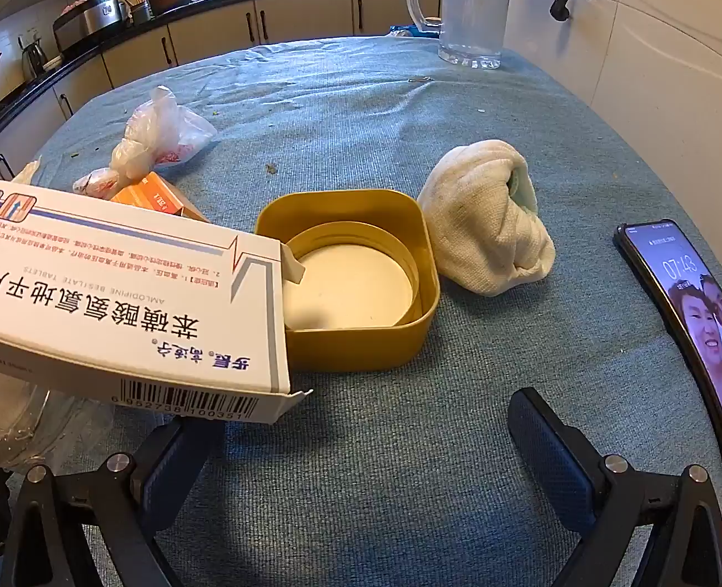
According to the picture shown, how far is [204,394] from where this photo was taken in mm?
64

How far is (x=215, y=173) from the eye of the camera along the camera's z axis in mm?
187

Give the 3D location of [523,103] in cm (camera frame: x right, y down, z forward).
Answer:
(14.8, -17.4, 25.0)

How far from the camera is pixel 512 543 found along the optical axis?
76 millimetres

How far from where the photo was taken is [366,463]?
96mm

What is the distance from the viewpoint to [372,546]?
0.080m

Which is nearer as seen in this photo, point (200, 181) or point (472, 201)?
point (472, 201)

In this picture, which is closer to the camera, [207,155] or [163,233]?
[163,233]

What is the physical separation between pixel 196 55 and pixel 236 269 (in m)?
1.469

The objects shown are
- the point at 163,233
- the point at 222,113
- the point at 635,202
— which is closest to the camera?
the point at 163,233

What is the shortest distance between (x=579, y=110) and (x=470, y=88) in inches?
4.70

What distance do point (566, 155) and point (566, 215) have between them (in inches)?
3.01

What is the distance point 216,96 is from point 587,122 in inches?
14.00

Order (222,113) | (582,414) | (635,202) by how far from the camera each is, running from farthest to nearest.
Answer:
1. (222,113)
2. (635,202)
3. (582,414)

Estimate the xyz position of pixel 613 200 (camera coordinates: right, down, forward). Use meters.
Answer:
(0.164, -0.060, 0.171)

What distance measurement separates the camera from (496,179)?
0.352 ft

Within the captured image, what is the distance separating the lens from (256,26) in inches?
37.94

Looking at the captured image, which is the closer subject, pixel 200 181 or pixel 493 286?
pixel 493 286

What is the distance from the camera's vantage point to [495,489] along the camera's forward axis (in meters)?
0.089

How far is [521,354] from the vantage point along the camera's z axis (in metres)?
0.116

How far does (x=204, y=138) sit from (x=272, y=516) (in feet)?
0.686

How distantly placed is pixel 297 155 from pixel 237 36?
1.289 meters

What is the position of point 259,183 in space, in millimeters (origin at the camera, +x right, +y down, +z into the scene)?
(-57, -61, 178)
